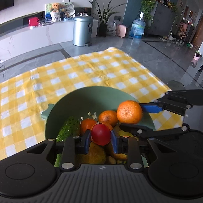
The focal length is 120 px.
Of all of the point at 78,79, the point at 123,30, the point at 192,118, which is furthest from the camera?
the point at 123,30

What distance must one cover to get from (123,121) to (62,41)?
1615mm

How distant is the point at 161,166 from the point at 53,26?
1.635 metres

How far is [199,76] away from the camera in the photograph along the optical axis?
67.95 inches

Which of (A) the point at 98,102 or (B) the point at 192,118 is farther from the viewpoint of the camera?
(A) the point at 98,102

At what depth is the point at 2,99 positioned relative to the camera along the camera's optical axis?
27.0 cm

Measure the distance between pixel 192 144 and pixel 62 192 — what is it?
0.127 meters

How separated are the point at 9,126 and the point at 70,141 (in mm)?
254

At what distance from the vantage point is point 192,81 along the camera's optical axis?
1456 mm

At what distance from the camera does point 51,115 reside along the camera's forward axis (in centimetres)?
18.7

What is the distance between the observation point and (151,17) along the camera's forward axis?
1869mm

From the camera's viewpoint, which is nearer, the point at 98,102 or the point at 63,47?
the point at 98,102

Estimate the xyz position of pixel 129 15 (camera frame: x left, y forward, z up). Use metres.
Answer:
(-0.564, 1.878, 1.781)

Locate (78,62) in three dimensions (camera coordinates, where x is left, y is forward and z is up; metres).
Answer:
(0.089, 0.435, 0.155)

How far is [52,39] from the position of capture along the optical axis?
1.303 meters

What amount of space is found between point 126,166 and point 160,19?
3.111m

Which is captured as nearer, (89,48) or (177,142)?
(177,142)

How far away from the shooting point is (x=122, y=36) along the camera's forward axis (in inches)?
72.92

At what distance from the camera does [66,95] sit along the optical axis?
217mm

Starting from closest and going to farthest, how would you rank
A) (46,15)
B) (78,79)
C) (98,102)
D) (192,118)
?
(192,118) < (98,102) < (78,79) < (46,15)

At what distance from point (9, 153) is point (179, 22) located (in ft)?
16.193

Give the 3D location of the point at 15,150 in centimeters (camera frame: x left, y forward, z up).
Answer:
(19.9, 19.5, -11.2)

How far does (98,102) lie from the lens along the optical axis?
26.9cm
